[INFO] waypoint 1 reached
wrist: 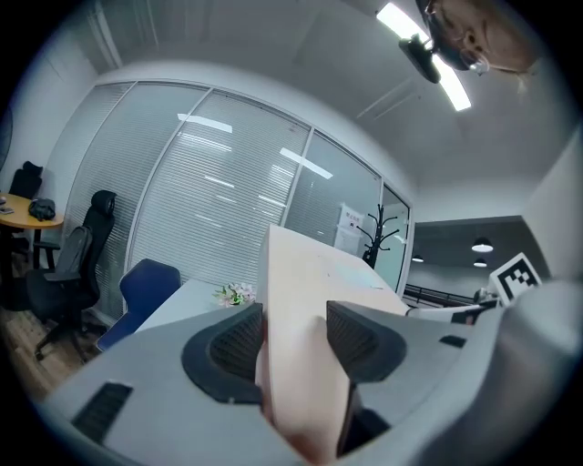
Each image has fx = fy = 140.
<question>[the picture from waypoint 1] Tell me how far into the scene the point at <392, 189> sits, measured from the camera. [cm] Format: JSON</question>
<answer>{"answer_cm": 164.1}</answer>
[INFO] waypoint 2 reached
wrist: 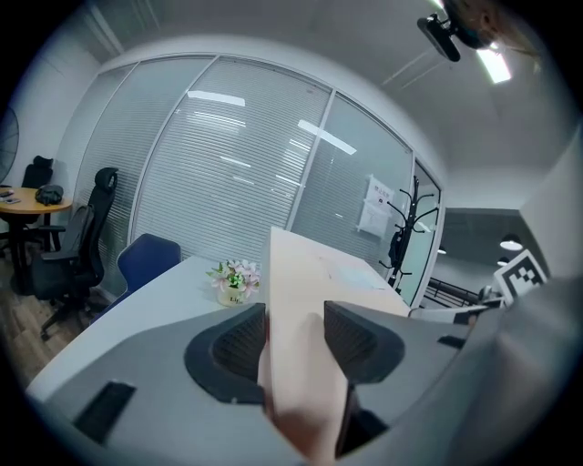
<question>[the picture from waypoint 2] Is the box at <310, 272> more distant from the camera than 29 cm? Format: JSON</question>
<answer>{"answer": false}</answer>
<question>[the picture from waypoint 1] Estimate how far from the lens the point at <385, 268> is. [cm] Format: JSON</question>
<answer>{"answer_cm": 158.9}</answer>
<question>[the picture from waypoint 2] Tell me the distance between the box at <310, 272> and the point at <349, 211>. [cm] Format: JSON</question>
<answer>{"answer_cm": 94.4}</answer>
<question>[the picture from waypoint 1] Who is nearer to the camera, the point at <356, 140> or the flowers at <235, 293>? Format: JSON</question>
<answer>{"answer": "flowers at <235, 293>"}</answer>
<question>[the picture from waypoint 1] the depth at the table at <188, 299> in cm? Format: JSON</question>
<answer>{"answer_cm": 54.0}</answer>
